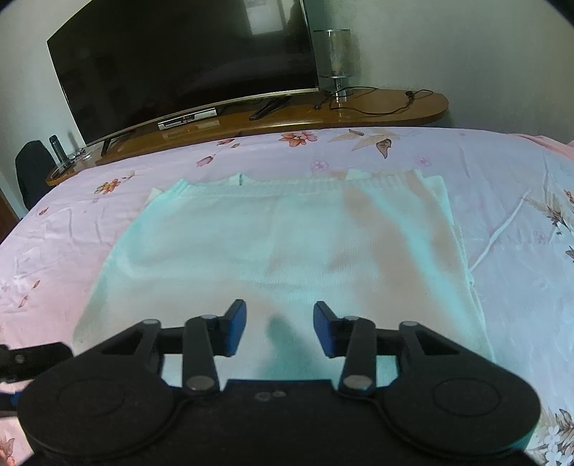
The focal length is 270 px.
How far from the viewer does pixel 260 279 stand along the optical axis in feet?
0.775

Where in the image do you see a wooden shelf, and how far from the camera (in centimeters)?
(393, 105), 76.0 centimeters

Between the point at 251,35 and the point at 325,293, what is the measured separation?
0.870 meters

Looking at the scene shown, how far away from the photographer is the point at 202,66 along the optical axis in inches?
30.37

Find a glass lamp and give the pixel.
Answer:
[335,57]

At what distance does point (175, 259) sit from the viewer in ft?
0.891

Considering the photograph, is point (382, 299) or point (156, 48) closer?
point (382, 299)

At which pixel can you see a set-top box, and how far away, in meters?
(187, 118), 0.947 meters

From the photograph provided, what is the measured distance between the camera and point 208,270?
10.02 inches

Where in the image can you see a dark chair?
[32, 169]

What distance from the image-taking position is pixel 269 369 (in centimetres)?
17.5

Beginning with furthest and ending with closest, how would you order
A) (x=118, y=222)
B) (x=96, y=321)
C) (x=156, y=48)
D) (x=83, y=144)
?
(x=83, y=144) → (x=156, y=48) → (x=118, y=222) → (x=96, y=321)

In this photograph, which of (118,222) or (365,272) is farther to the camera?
(118,222)

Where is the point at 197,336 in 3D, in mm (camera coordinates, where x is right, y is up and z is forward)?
(-28, -30, 82)

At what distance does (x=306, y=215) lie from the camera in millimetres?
289

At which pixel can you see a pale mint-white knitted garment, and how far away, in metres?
(287, 251), 0.256 metres

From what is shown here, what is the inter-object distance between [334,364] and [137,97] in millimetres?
1182

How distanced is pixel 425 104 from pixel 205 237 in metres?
0.903

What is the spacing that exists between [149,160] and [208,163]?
0.600 feet

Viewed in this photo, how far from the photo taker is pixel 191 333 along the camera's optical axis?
3.27 inches

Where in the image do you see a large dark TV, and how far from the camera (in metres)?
[187,65], 0.768 metres

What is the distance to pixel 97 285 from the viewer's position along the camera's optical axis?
0.831 ft

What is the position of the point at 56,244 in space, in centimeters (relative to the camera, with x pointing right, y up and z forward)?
(-41.0, -0.1, 35.7)
